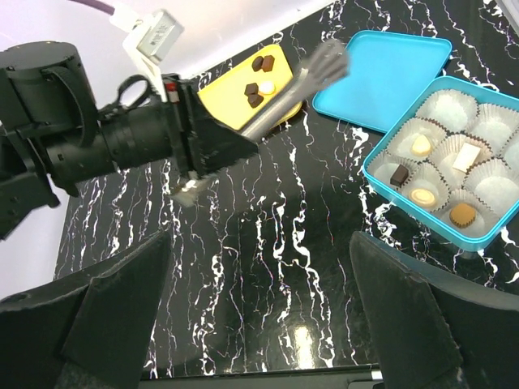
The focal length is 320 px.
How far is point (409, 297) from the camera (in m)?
0.089
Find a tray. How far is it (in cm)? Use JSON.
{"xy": [224, 99], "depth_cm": 74.6}
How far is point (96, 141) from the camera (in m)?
0.287
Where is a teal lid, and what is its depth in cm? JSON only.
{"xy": [393, 66], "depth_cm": 56.0}
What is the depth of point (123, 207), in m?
0.794
